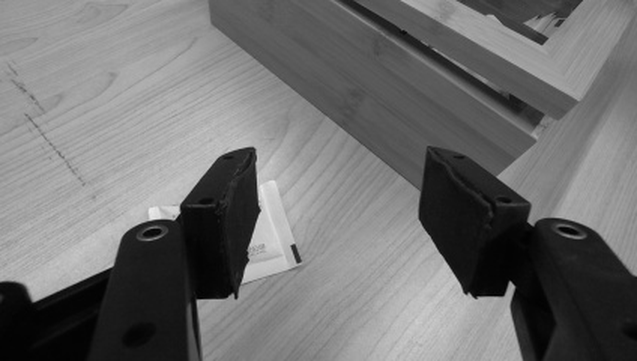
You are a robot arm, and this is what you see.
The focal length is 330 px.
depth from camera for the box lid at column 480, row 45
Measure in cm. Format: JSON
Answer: {"answer_cm": 13.1}
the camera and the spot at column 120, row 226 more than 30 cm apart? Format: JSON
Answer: {"answer": false}
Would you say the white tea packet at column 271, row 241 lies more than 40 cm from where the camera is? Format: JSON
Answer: {"answer": false}
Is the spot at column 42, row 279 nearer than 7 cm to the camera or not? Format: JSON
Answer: {"answer": false}
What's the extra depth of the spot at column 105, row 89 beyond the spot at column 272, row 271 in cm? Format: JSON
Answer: {"answer_cm": 4.2}
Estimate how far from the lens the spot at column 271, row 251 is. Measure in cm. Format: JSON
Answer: {"answer_cm": 16.8}
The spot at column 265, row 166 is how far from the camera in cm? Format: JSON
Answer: {"answer_cm": 19.5}
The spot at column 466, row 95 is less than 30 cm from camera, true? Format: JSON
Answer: {"answer": true}
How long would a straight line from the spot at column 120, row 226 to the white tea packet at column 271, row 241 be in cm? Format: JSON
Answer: {"answer_cm": 7.5}
